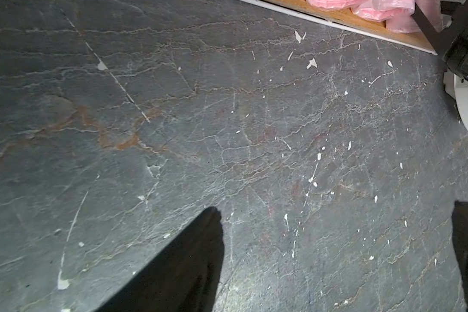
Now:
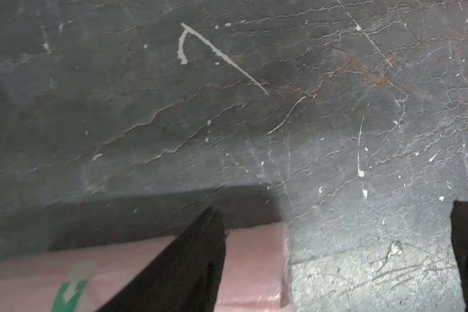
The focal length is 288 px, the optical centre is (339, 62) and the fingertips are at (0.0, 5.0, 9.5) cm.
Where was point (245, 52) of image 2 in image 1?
out of view
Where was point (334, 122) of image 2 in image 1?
[23, 211]
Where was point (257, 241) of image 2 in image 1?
out of view
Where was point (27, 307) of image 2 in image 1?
out of view
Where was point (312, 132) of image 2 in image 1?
out of view
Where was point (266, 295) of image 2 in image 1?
out of view
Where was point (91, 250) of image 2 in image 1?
out of view
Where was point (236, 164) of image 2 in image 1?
out of view
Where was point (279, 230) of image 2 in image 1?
out of view
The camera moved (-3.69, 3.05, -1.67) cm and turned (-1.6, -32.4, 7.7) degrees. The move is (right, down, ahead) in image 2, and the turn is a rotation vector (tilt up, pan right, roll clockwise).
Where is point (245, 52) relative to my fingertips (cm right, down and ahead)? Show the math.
Same point in image 1: out of view, so can't triangulate
Estimated depth ≈ 19.2 cm
Right of the camera = (x - centre x) · depth / focal length = (245 - 339) · 19.2 / 288 = -6.3 cm
Down from the camera = (y - centre y) · depth / focal length = (52 - 62) · 19.2 / 288 = -0.7 cm
From the fingertips = (right, down, depth) - fingertips = (-6.3, -0.7, 19.2) - (0.0, 5.0, 9.5) = (-6.3, -5.7, 9.7) cm
Between the fingers? no
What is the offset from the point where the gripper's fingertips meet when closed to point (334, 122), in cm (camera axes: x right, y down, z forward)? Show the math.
Same point in image 1: (23, 211)
Lens distortion: small
With the camera's turn undone = (23, 211) rotated by (1.6, 32.4, -7.7) degrees = (275, 179)
Shift in x = 275 - 334 = -59 px
Pixels from centre = 275 - 339 = -64 px
Depth = (focal length · move right - pixels from centre · move ahead) / shift = (288 · (-3.69) - (-64) · (-1.67)) / (-59) = (-1062.72 - 106.88) / (-59) = -1169.6 / (-59) = 19.8 cm
Right of the camera ≈ -0.3 cm
Down from the camera ≈ 3.9 cm
From the fingertips = (right, down, depth) - fingertips = (-0.3, 3.9, 19.8) - (0.0, 5.0, 9.5) = (-0.3, -1.1, 10.3) cm
Between the fingers? no
